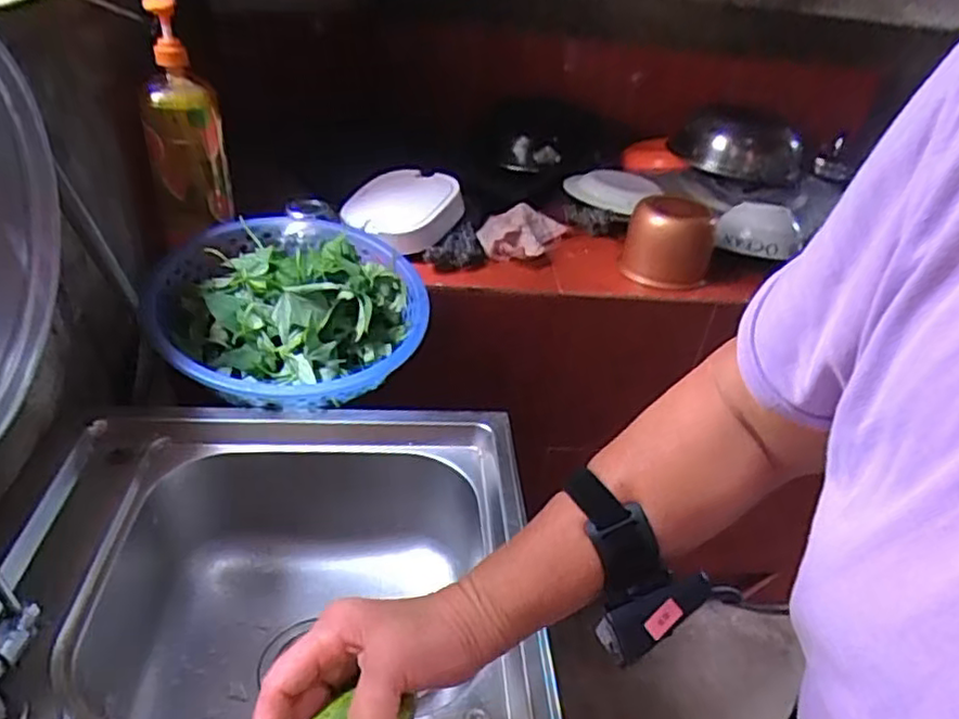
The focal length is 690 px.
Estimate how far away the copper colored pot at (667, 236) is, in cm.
101.9
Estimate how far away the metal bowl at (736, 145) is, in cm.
141.6
